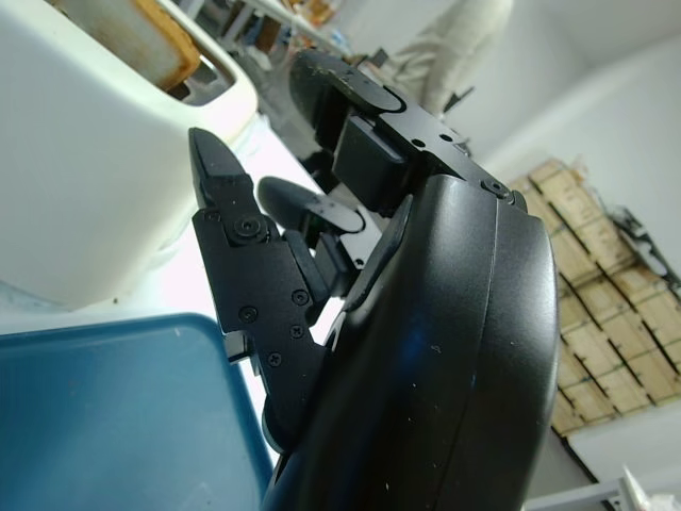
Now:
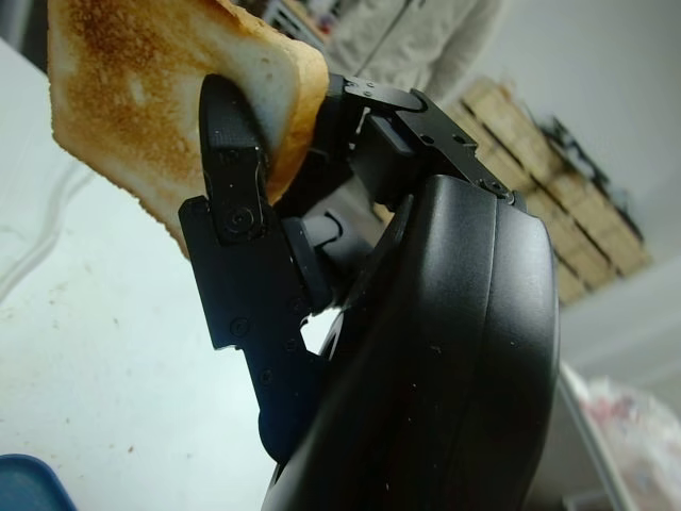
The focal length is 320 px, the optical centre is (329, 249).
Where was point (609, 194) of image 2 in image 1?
[680, 298]
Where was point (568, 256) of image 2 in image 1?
[632, 358]
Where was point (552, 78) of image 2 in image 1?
[628, 171]
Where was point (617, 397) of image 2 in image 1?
out of view
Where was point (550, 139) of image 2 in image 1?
[620, 230]
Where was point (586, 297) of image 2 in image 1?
[650, 411]
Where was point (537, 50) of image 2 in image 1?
[614, 143]
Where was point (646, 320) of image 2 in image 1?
out of view
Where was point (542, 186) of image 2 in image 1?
[607, 276]
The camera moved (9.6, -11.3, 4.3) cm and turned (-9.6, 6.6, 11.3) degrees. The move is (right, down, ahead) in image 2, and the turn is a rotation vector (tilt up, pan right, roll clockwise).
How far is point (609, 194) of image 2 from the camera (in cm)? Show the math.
Same point in image 1: (680, 298)
Lens distortion: too large to triangulate
Depth by eye ≈ 275.7 cm
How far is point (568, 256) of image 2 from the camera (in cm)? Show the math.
Same point in image 1: (632, 358)
Lens distortion: too large to triangulate
Depth by eye ≈ 296.9 cm
